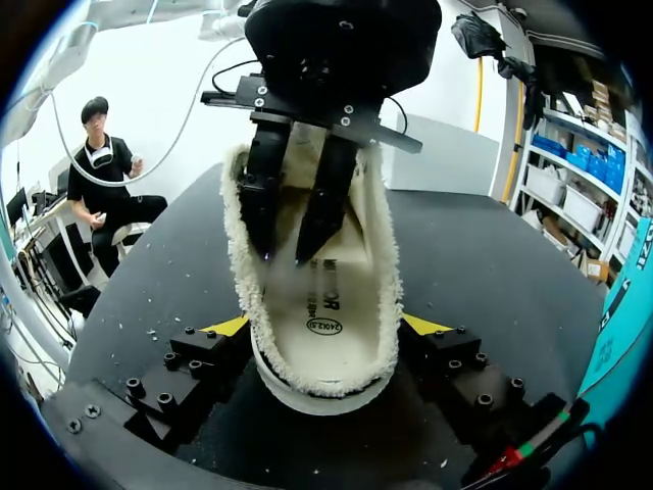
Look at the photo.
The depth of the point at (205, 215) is 259 millimetres.
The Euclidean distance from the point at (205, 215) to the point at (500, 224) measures 464 millimetres.
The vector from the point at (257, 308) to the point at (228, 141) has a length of 1513 millimetres.
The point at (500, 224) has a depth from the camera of 282 millimetres.
